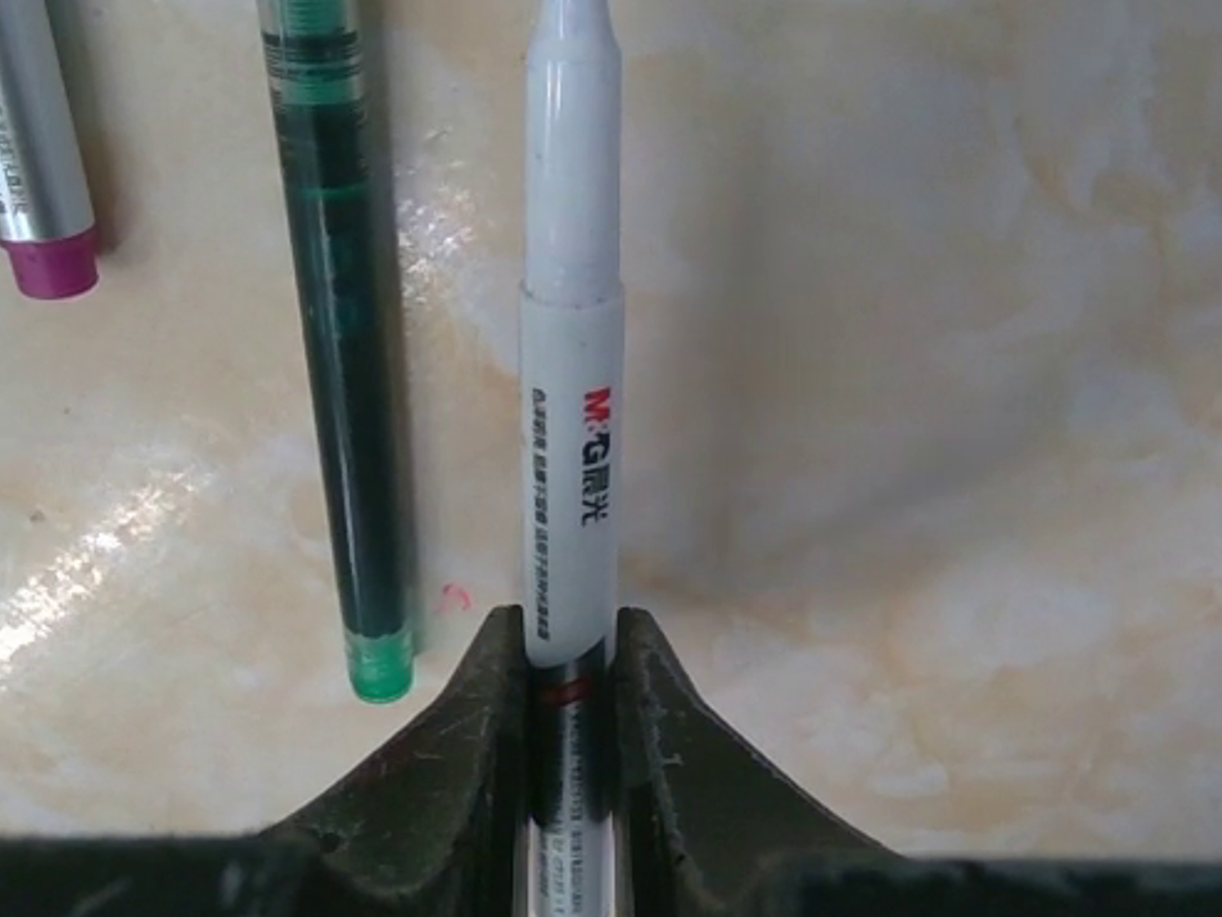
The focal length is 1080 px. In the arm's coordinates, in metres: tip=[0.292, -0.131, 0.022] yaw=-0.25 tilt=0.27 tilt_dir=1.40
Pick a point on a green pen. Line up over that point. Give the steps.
Green pen: pixel (348, 422)
Going straight down, the gripper lands at: (579, 628)
Error right in the image: about -0.028 m
Error up in the image: about 0.032 m
Image right, in the arm's axes = (cos(yaw), sin(yaw)) = (cos(-0.25), sin(-0.25)) = (0.969, -0.247)
Image up, in the arm's axes = (-sin(yaw), cos(yaw)) = (0.247, 0.969)
Move = error right * image right + error up * image up = -0.028 * (0.969, -0.247) + 0.032 * (0.247, 0.969) = (-0.019, 0.038) m
Target = tip + move = (0.292, -0.131) + (-0.019, 0.038) = (0.273, -0.093) m
Length of the move = sqrt((-0.019)^2 + 0.038^2) = 0.042 m
Lined up already (within 0.02 m)? 0.042 >= 0.02, so no
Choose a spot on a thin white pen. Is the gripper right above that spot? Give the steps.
Thin white pen: pixel (573, 58)
Going straight down, the gripper lands at: (579, 628)
Error right in the image: about 0.000 m
Error up in the image: about 0.080 m
Image right, in the arm's axes = (cos(yaw), sin(yaw)) = (cos(-0.25), sin(-0.25)) = (0.969, -0.247)
Image up, in the arm's axes = (-sin(yaw), cos(yaw)) = (0.247, 0.969)
Move = error right * image right + error up * image up = 0.000 * (0.969, -0.247) + 0.080 * (0.247, 0.969) = (0.020, 0.078) m
Target = tip + move = (0.292, -0.131) + (0.020, 0.078) = (0.312, -0.053) m
Length of the move = sqrt(0.020^2 + 0.078^2) = 0.081 m
Lined up (within 0.02 m)? 0.081 >= 0.02, so no
